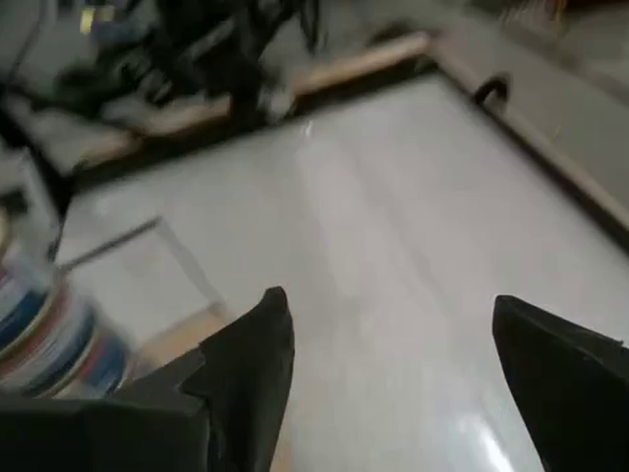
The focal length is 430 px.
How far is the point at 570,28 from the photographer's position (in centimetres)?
232.1

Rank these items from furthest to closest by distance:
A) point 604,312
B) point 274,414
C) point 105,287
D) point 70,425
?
point 105,287
point 604,312
point 274,414
point 70,425

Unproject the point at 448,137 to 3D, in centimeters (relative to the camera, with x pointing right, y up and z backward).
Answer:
(21.5, 15.8, -65.7)

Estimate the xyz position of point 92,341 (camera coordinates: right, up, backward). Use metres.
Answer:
(-0.149, -0.071, -0.300)

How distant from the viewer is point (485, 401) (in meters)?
0.38

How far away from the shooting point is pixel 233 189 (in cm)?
70.7

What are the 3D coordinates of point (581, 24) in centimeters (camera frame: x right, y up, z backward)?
(157.0, 125.1, -232.6)

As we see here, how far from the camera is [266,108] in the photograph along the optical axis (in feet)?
2.62

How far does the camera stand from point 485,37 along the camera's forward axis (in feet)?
8.11

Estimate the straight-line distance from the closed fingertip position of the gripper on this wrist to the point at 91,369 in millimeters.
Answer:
267

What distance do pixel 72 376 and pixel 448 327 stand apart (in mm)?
338

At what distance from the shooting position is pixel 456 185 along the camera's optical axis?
582mm

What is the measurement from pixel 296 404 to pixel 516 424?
211 millimetres

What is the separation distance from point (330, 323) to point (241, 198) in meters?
0.28

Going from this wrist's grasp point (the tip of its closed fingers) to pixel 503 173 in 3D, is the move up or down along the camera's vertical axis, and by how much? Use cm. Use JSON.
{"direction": "up", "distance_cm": 10.7}

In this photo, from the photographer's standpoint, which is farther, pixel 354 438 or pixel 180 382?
pixel 354 438

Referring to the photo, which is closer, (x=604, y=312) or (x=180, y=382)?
(x=180, y=382)

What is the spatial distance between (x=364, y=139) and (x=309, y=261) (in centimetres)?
26.3

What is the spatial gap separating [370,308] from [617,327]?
25.6 cm

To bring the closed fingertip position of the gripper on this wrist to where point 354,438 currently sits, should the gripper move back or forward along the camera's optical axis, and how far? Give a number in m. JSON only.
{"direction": "forward", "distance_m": 0.286}

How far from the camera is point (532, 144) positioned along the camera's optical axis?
574 millimetres

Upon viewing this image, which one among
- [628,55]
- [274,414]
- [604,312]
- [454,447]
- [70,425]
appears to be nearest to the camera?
[70,425]

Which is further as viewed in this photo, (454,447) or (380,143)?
(380,143)

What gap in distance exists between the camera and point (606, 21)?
2282mm

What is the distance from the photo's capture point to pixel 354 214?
0.60 metres

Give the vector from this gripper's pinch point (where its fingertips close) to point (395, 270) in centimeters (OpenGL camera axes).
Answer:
(7.8, -2.4, -40.6)

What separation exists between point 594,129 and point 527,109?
1.044 ft
